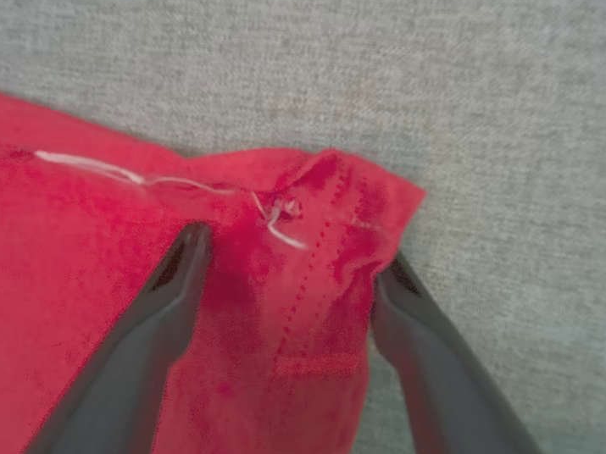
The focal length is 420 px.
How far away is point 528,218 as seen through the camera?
9.7cm

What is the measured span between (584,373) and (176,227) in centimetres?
10.3

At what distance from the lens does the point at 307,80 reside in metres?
0.093

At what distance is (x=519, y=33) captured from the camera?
0.089 metres

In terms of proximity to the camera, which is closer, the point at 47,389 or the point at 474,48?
the point at 474,48

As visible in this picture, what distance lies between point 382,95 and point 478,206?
0.033 meters

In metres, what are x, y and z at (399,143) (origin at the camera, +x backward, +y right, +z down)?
(-0.095, 0.022, -0.019)

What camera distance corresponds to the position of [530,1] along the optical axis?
3.44 inches

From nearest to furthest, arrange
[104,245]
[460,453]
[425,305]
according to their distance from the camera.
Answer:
1. [460,453]
2. [425,305]
3. [104,245]

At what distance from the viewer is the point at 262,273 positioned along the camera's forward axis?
3.94 inches

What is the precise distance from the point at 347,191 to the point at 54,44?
81 millimetres

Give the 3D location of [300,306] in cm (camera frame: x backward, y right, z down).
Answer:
(-10.0, -0.1, 1.9)

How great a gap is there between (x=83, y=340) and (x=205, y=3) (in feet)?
0.307

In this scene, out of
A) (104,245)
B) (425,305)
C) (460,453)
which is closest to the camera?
(460,453)

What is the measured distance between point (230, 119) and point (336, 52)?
0.093 ft

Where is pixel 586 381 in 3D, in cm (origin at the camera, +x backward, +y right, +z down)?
(-10.4, 6.6, 3.6)

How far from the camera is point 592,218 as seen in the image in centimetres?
9.6

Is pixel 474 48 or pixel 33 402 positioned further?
pixel 33 402

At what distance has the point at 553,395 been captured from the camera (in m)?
0.106

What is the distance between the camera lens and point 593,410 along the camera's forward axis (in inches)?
4.17

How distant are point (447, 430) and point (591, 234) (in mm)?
59

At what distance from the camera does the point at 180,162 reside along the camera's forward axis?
97mm
